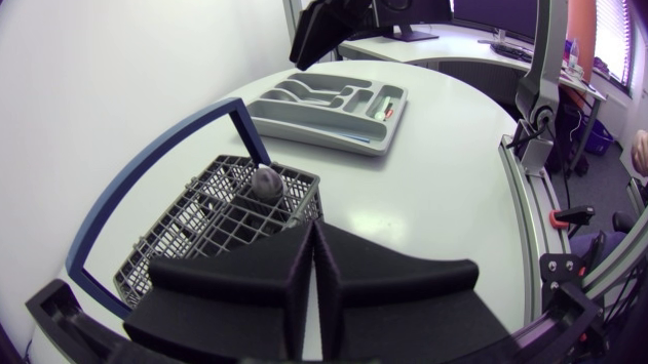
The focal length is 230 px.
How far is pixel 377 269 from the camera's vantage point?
4.8 cm

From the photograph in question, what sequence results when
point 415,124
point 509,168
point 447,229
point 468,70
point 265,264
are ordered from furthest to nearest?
1. point 468,70
2. point 415,124
3. point 509,168
4. point 447,229
5. point 265,264

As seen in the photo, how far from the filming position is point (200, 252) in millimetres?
179

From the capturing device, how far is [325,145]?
0.452 metres

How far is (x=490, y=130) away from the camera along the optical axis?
44.1cm

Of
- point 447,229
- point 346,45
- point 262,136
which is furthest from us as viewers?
point 346,45

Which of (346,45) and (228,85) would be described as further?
(346,45)

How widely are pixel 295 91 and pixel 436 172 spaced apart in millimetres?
450

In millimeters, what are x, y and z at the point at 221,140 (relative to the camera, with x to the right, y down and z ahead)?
(-257, -100, 536)

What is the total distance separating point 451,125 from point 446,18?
1.259 m

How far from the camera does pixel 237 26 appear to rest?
768 millimetres

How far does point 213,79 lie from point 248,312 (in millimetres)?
903

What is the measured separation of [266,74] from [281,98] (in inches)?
22.66

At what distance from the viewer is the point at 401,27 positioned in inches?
45.42

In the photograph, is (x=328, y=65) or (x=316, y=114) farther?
(x=328, y=65)

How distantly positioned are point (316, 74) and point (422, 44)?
81.4 centimetres

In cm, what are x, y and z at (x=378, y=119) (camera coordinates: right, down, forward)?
(12.1, -13.6, 49.0)

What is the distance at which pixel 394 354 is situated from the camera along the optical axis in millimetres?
29

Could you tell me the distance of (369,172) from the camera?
1.306 ft

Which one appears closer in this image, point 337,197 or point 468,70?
point 337,197

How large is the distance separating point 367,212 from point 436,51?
102.8 centimetres

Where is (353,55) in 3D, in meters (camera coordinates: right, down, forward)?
(0.180, -0.726, 1.200)

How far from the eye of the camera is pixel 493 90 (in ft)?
5.729
